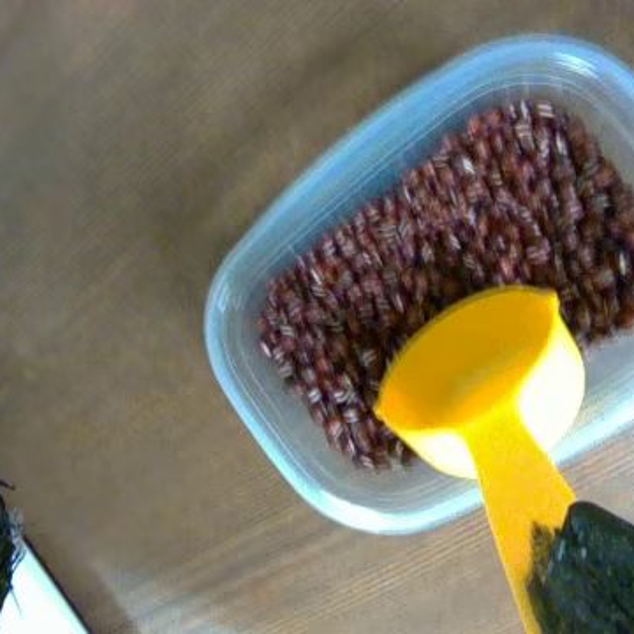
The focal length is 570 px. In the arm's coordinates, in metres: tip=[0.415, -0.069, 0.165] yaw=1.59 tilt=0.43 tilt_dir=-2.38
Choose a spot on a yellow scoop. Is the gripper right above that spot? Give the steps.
Yellow scoop: pixel (483, 381)
Where the gripper would land: (382, 384)
Offset right in the picture ≈ 0.032 m
Offset up in the picture ≈ 0.007 m
Picture right, in the arm's axes = (cos(yaw), sin(yaw)) = (cos(1.59), sin(1.59)) = (-0.019, 1.000)
Picture up, in the arm's axes = (-sin(yaw), cos(yaw)) = (-1.000, -0.019)
Move = offset right · picture right + offset up · picture up = 0.032 · (-0.019, 1.000) + 0.007 · (-1.000, -0.019) = (-0.008, 0.032) m
Target = tip + move = (0.415, -0.069) + (-0.008, 0.032) = (0.407, -0.037) m
Distance to move = √((-0.008)² + 0.032²) = 0.033 m
Lined up (within 0.02 m)? 0.033 ≥ 0.02, so no
